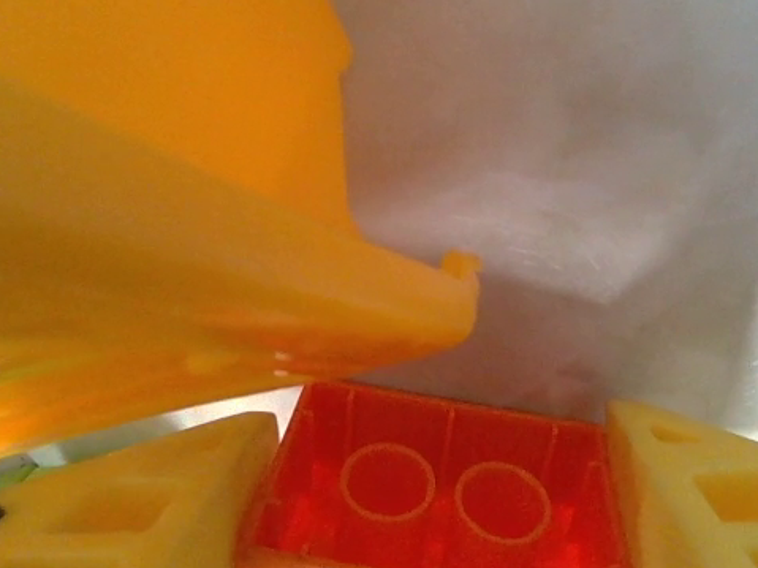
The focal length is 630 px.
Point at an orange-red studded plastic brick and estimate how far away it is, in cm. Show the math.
Pixel: (396, 481)
Endpoints: (273, 464), (617, 522)
Apparent size = sqrt((617 - 273)**2 + (522 - 464)**2) = 349 px
Actual size ~ 4.4 cm
Distance = focal length * actual size / apparent size = 630 * 4.4 / 349 = 7.9 cm
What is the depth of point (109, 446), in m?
0.119
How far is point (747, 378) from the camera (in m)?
0.090
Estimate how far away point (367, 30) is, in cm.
7.8
